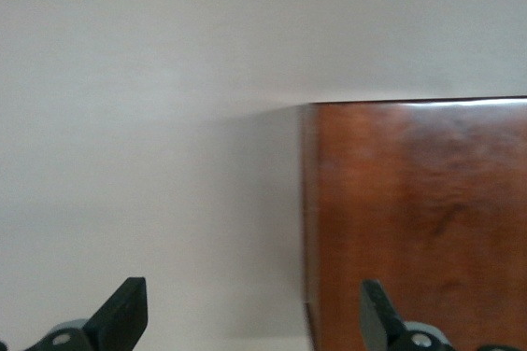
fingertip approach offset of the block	22.8 cm
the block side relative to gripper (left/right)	right
